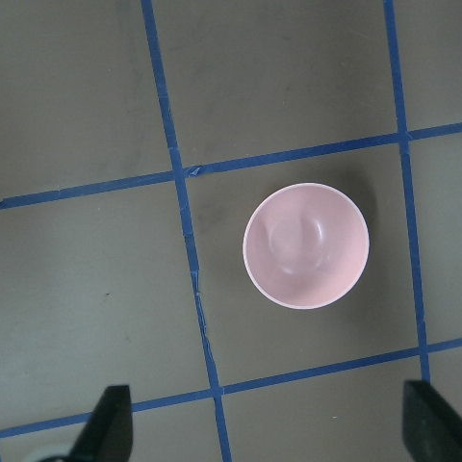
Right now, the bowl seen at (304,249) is 31.7 centimeters from the gripper tips.
